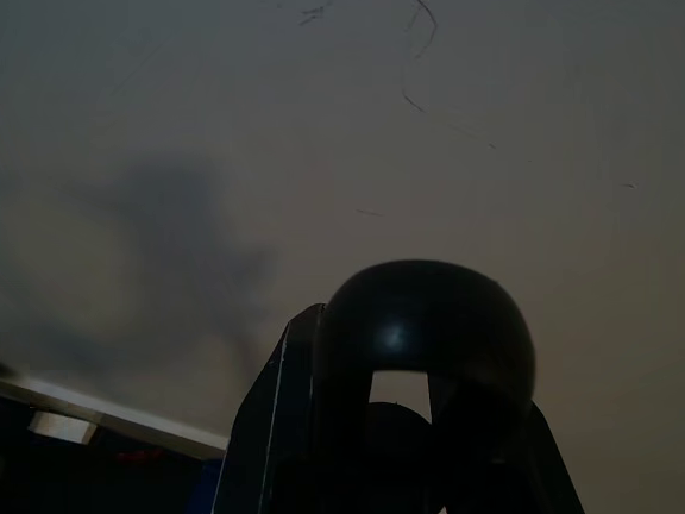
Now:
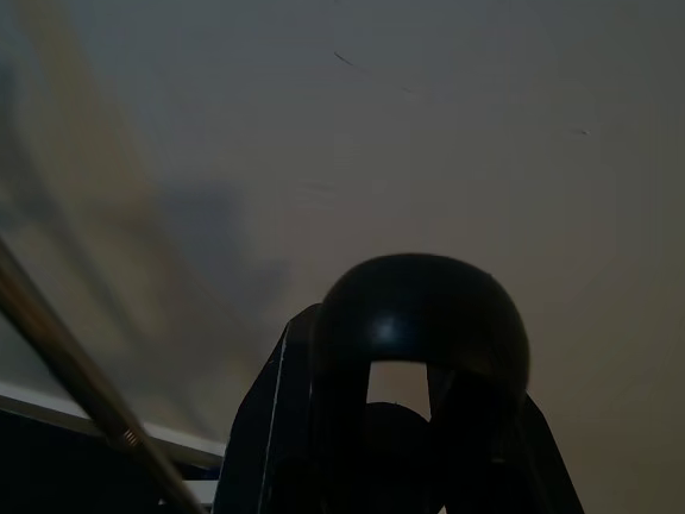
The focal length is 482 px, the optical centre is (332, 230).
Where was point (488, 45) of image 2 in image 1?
[524, 95]
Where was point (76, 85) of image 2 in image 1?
[102, 96]
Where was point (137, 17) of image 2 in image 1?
[173, 38]
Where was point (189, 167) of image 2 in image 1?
[212, 181]
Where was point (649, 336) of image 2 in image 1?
[649, 363]
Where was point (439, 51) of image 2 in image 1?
[476, 96]
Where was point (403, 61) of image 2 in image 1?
[439, 102]
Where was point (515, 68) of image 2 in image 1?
[549, 117]
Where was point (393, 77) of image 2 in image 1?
[427, 116]
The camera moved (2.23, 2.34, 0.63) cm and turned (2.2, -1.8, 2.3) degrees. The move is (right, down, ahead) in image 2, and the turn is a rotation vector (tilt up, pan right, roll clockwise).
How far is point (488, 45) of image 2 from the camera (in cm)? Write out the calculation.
Match in image 1: (524, 95)
Lens distortion: small
With the camera's turn undone = (524, 95) rotated by (-2.2, 1.8, -2.3) degrees = (534, 105)
Parallax in y = 105 - 45 = 60 px
Pixels from centre = 105 - 230 = -125 px
Depth = (focal length × move down - pixels from centre × move ahead) / parallax = (482 × 2.34 - (-125) × 0.63) / 60 = (1127.88 - (-78.75)) / 60 = 1206.63 / 60 = 20.1 cm
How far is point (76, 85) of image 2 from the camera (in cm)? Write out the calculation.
Match in image 1: (102, 96)
Lens distortion: small
With the camera's turn undone = (102, 96) rotated by (-2.2, 1.8, -2.3) degrees = (118, 126)
Parallax in x = 118 - 76 = 42 px
Pixels from centre = 118 - 332 = -214 px
Depth = (focal length × move right - pixels from centre × move ahead) / parallax = (482 × 2.23 - (-214) × 0.63) / 42 = (1074.86 - (-134.82)) / 42 = 1209.68 / 42 = 28.8 cm
